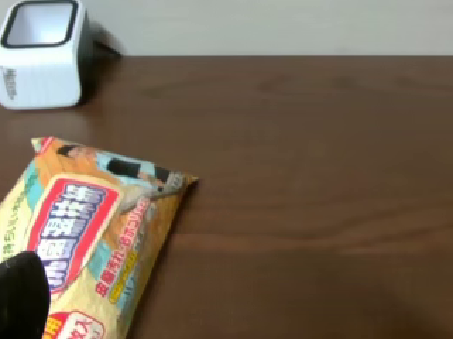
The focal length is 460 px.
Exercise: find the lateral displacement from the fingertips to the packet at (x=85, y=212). 113 mm left
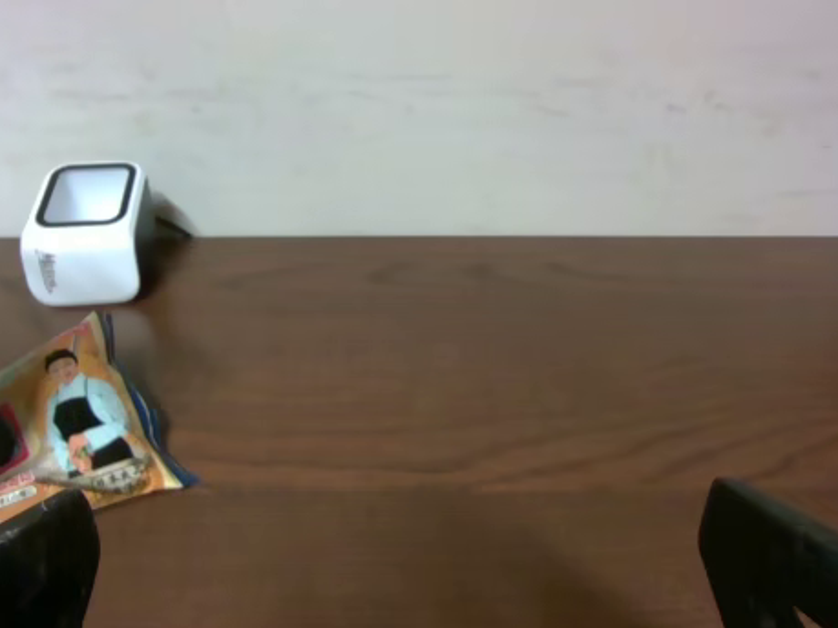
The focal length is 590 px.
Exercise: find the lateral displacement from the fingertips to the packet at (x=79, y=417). 163 mm left
